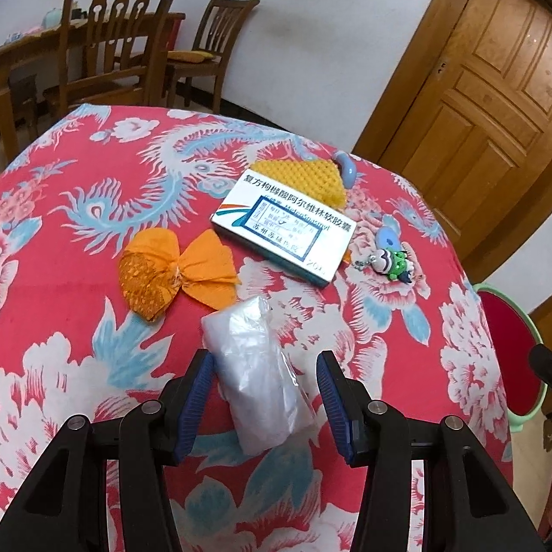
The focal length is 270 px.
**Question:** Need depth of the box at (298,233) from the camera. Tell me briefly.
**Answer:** The camera is separated from the box at (298,233) by 0.170 metres.

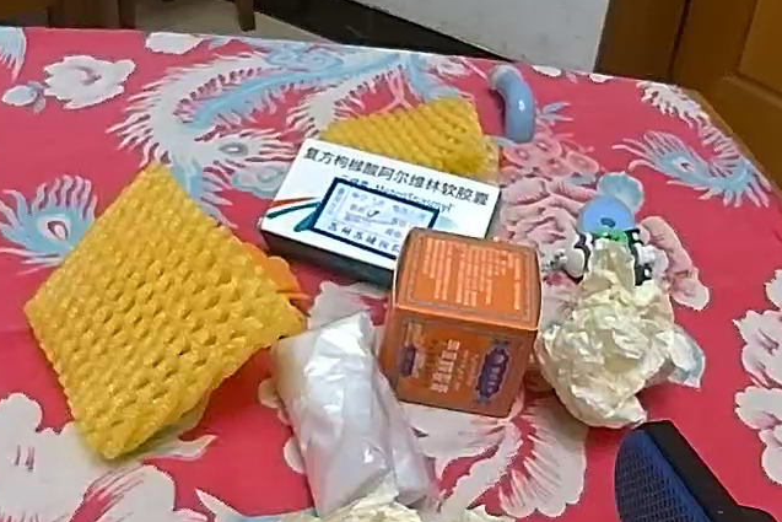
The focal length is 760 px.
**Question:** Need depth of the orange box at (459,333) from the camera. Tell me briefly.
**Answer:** The camera is separated from the orange box at (459,333) by 0.236 metres.

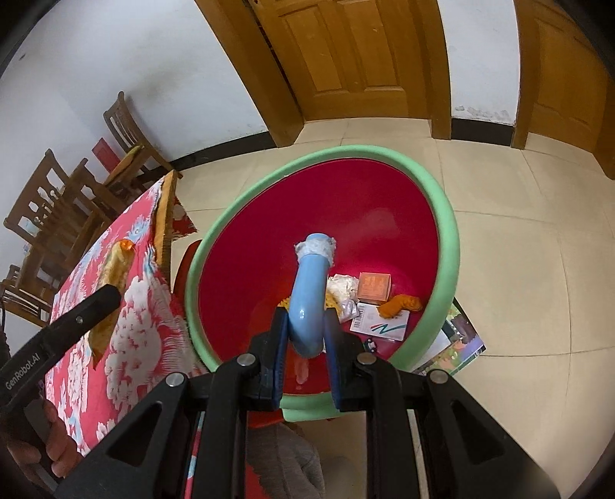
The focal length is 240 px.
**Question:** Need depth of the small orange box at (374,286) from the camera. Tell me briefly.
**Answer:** The camera is separated from the small orange box at (374,286) by 0.352 metres.

